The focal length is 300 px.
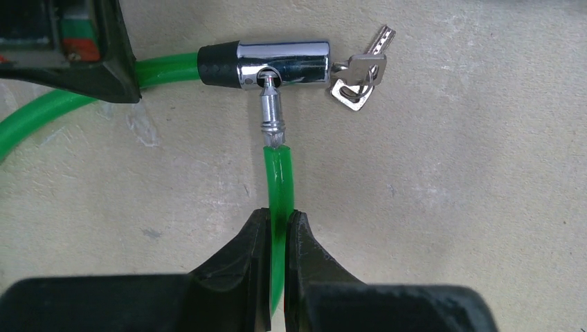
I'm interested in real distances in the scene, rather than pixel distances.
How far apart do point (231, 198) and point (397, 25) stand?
0.121 meters

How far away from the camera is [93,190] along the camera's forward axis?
0.167m

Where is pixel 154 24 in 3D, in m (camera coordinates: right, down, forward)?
(-0.070, -0.070, 0.142)

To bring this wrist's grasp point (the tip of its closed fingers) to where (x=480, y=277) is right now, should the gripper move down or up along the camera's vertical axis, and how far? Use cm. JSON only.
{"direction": "down", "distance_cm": 3.9}

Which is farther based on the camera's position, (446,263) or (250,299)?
(446,263)

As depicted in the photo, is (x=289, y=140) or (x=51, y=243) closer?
(x=289, y=140)

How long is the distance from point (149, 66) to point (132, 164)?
0.055m

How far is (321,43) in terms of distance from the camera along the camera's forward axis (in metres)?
0.128

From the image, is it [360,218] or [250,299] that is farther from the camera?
[360,218]

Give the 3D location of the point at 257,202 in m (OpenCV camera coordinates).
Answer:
(-0.023, 0.019, 0.164)

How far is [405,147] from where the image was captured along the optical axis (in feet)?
0.501

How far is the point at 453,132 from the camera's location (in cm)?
15.0

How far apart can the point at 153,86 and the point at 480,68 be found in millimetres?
162

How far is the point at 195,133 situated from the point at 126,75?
4.3 cm

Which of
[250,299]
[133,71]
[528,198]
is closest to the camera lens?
[250,299]

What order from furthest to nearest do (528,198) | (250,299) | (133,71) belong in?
(528,198) → (133,71) → (250,299)

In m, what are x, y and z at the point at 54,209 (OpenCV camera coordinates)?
(-0.142, 0.024, 0.171)

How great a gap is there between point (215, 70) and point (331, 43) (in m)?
0.056

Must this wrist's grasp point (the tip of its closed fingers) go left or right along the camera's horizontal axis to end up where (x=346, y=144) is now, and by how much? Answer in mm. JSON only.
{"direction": "right", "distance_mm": 33}

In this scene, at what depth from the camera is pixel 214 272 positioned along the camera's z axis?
73mm

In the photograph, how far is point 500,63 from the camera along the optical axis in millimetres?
140

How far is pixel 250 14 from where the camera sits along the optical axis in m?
0.139

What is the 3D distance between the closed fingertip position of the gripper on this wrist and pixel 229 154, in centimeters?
4.4

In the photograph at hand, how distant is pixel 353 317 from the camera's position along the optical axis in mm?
31

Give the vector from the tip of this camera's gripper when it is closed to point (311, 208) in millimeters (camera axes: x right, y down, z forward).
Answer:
(15, -2, 15)

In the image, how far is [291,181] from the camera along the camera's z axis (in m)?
0.145

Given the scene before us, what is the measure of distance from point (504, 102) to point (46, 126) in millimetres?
238
